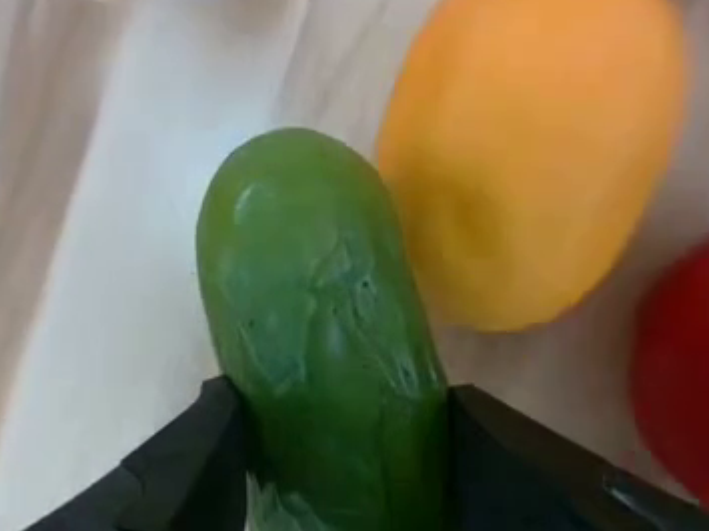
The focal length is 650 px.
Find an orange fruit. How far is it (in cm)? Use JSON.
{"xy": [529, 131], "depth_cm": 11.3}
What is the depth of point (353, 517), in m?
0.099
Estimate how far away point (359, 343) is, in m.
0.097
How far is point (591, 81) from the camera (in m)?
0.112
